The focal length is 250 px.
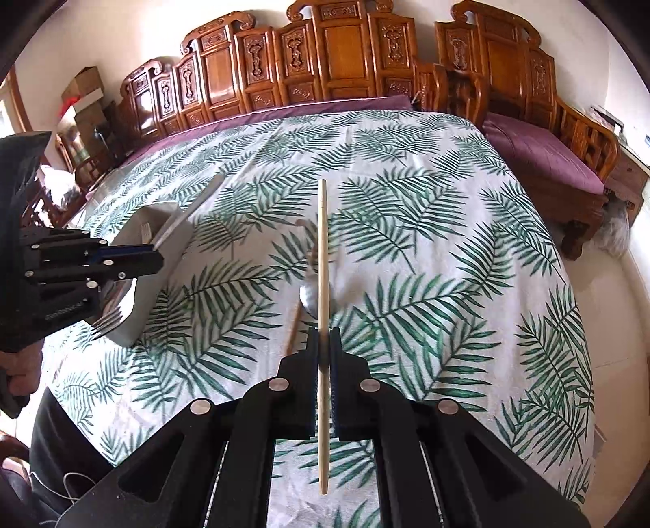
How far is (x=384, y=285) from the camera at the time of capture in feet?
0.78

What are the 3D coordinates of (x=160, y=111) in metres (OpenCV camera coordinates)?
(-1.116, -1.114, 1.163)

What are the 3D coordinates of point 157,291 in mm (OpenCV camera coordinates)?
(-212, 22, 268)

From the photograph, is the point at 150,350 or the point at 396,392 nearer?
the point at 396,392

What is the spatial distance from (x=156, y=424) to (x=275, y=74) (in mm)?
1429

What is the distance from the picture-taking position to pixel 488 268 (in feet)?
0.74

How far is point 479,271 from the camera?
22.6 cm

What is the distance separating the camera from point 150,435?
16.6 cm

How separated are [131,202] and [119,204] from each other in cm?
7.9

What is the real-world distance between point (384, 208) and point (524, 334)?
221 mm

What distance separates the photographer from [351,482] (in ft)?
0.45

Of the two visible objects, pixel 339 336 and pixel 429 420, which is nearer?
pixel 429 420

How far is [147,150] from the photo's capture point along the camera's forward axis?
3.960 ft

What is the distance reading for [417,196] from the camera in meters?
0.31

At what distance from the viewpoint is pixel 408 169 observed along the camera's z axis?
0.35 m

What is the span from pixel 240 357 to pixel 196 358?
51 mm

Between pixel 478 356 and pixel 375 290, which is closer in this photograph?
pixel 478 356
